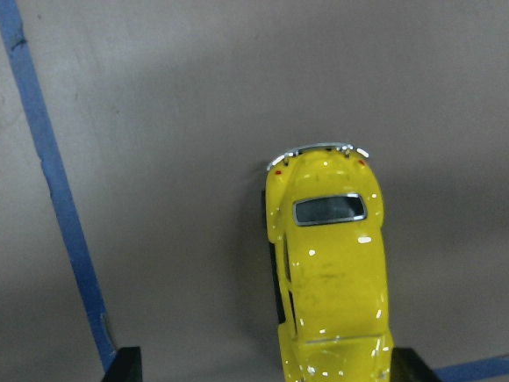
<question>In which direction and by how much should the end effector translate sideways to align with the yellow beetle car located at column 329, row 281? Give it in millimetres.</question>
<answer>25 millimetres right</answer>
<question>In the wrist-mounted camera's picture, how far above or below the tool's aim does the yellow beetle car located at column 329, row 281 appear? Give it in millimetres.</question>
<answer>32 millimetres up</answer>
